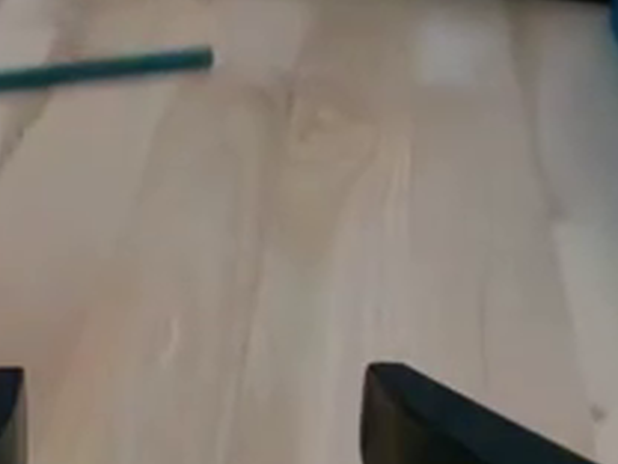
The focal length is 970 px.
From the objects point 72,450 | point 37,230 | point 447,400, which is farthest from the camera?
point 37,230

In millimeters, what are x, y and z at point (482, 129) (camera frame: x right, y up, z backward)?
(64, 40, -397)

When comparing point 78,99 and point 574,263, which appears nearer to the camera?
point 574,263

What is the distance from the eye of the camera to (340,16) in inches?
18.29

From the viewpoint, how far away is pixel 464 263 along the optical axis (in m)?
0.324

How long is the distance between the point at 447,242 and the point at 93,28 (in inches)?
7.37

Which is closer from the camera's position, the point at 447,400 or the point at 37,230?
the point at 447,400

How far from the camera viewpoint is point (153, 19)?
434 millimetres

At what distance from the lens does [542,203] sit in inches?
14.15

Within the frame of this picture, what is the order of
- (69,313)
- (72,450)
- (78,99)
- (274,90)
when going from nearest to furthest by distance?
(72,450) < (69,313) < (78,99) < (274,90)

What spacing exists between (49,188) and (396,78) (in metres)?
0.168

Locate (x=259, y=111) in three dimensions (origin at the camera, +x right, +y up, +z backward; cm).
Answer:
(-2.0, 4.7, -38.1)

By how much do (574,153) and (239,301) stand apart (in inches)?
6.49

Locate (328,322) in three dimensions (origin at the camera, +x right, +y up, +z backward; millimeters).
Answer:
(4, -26, -289)

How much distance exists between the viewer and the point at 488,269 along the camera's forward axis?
32.3cm

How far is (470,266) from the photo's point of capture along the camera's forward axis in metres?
0.323

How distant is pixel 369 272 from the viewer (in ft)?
1.019

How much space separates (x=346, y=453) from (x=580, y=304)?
10.4cm

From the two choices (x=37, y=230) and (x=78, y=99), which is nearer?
(x=37, y=230)

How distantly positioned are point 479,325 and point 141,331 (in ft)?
0.329

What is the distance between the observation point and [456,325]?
298mm

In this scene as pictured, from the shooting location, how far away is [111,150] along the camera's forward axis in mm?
342
